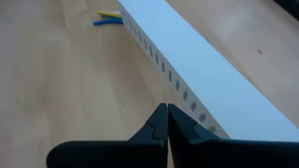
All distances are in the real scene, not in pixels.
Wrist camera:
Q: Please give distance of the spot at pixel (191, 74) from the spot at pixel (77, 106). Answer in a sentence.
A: The actual distance between the spot at pixel (191, 74) and the spot at pixel (77, 106) is close to 14.9cm.
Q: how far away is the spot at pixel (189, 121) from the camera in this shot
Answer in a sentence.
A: Seen from the camera, the spot at pixel (189, 121) lies at a depth of 7.6cm.
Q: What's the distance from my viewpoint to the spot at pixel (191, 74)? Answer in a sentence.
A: Looking through the camera, the spot at pixel (191, 74) is about 14.5cm away.
